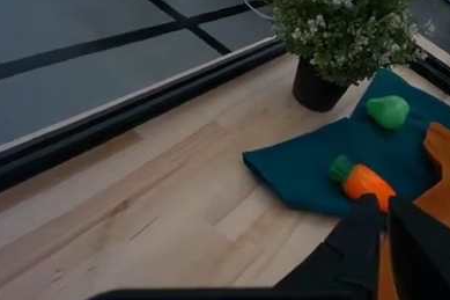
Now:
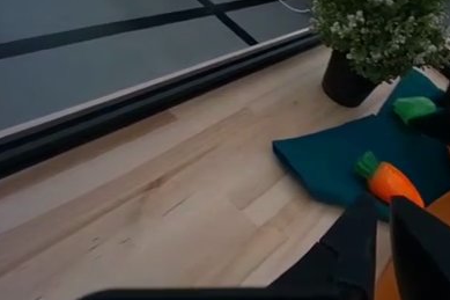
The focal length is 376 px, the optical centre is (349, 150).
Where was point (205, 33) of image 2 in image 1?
[177, 47]
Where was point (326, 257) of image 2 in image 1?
on the gripper
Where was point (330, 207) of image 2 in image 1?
[306, 215]
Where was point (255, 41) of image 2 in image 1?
[230, 51]
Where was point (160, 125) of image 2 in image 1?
[123, 146]
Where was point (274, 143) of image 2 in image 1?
[244, 154]
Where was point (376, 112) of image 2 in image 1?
[349, 115]
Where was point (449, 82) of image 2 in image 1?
[422, 79]
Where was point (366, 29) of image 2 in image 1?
[328, 33]
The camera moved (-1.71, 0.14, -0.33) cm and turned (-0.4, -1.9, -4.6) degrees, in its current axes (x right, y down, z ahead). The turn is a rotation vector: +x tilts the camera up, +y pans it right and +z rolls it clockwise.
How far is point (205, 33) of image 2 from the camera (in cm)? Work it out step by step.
Same point in image 1: (177, 47)
Lens distortion: small
Without the rotation = (177, 47) rotated by (0.4, 1.9, 4.6) degrees = (200, 33)
Disparity in x = 200 - 205 = -5 px, too small to triangulate
Depth: about 197.5 cm
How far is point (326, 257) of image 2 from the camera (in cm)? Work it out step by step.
Same point in image 1: it moves with the camera, so can't triangulate
Depth: about 6.8 cm
